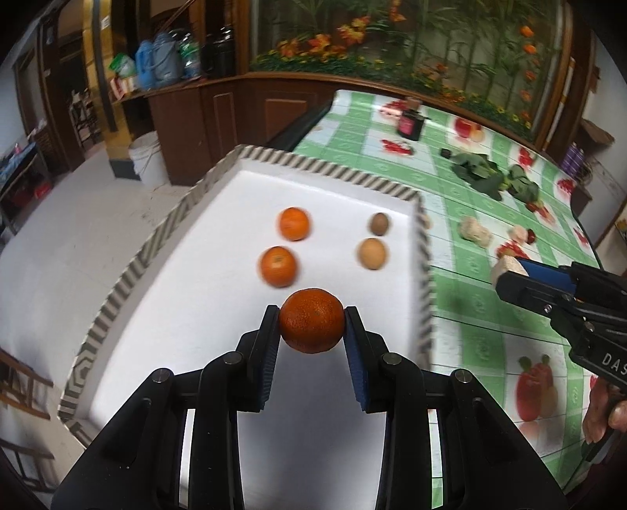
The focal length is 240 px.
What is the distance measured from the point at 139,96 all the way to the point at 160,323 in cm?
163.4

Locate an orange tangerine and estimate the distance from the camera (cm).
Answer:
(312,320), 10.5 cm

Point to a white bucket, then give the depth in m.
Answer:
(146, 156), 1.309 m

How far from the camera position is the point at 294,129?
40.3 centimetres

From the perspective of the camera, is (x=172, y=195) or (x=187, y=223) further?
(x=172, y=195)

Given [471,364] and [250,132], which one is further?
[250,132]

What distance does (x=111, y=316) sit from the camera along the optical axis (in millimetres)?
127

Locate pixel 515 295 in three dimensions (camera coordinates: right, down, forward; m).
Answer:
(0.123, 0.023, 0.105)

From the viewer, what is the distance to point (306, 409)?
13.7 cm

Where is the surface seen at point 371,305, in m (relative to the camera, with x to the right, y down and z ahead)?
(0.051, 0.040, 0.193)

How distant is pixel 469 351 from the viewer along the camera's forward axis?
16.9cm

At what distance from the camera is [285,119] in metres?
1.21

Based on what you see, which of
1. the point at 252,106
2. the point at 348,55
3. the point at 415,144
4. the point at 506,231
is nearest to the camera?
the point at 506,231

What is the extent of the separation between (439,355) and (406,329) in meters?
0.04

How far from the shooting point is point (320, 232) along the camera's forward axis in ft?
0.78

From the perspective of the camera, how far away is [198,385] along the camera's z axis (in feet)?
0.21

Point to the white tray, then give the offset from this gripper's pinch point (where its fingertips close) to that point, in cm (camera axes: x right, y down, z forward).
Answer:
(220, 314), offset (-6.9, 0.9, 4.1)

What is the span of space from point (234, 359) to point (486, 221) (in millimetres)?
371

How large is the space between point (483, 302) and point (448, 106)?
47.71 inches

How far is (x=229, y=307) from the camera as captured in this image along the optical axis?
17.6cm
